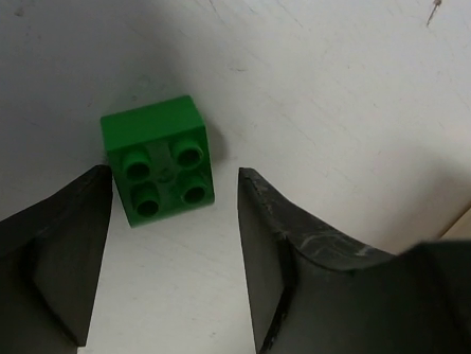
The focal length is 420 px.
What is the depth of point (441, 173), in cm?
20.7
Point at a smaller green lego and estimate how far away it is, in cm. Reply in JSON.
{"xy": [157, 148], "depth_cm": 12.9}
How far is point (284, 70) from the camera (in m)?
0.146
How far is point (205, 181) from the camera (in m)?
0.140
